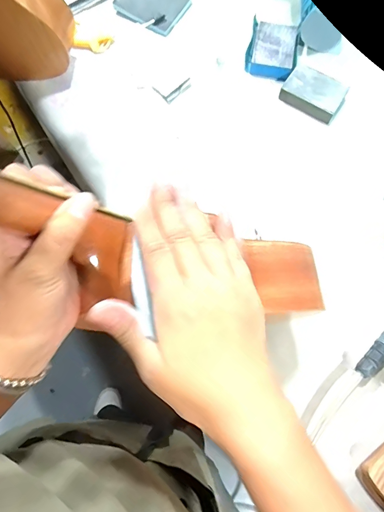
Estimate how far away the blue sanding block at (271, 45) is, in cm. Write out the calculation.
Edges: (279, 24), (266, 78)
Physical size: about 9.8 cm
Size in pixels = sqrt((279 - 266)^2 + (78 - 24)^2) = 56 px
Focal length: about 360 px
Depth = focal length * physical size / size in pixels = 360 * 9.8 / 56 = 63.0 cm
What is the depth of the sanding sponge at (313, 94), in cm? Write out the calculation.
Edges: (286, 79), (340, 107)
Physical size: about 10.4 cm
Size in pixels = sqrt((340 - 286)^2 + (107 - 79)^2) = 61 px
Depth = focal length * physical size / size in pixels = 360 * 10.4 / 61 = 61.4 cm
